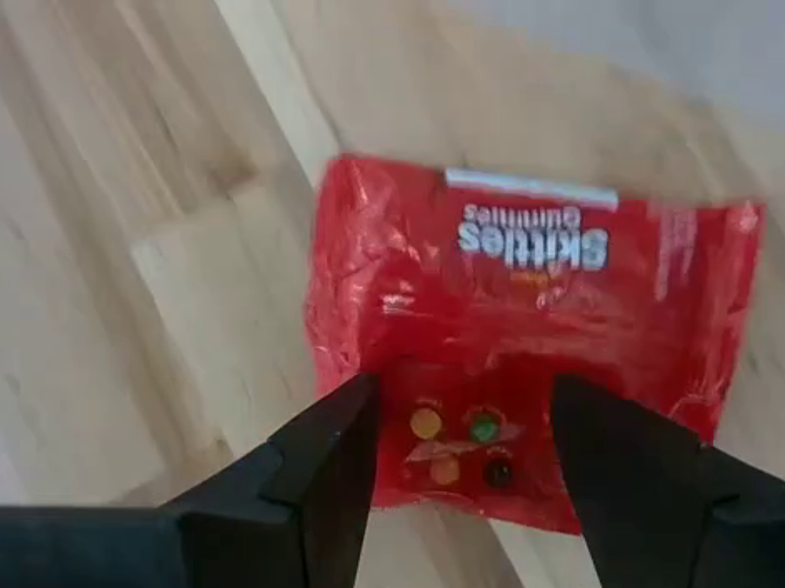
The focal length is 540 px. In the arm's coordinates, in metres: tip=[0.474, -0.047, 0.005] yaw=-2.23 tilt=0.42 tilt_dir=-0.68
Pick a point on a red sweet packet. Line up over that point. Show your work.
Red sweet packet: pixel (535, 317)
Where the gripper would land: (471, 396)
Gap right in the picture ≈ 0.014 m
Gap up in the picture ≈ 0.017 m
Picture right, in the arm's axes = (cos(yaw), sin(yaw)) = (cos(-2.23), sin(-2.23)) = (-0.612, -0.790)
Picture up, in the arm's axes = (-sin(yaw), cos(yaw)) = (0.790, -0.612)
Move = gap right * picture right + gap up * picture up = 0.014 * (-0.612, -0.790) + 0.017 * (0.790, -0.612) = (0.005, -0.021) m
Goal = tip + move = (0.474, -0.047) + (0.005, -0.021) = (0.479, -0.068) m
Distance to move = sqrt(0.005^2 + (-0.021)^2) = 0.022 m
Lined up to begin with (within 0.02 m)? 0.022 >= 0.02, so no
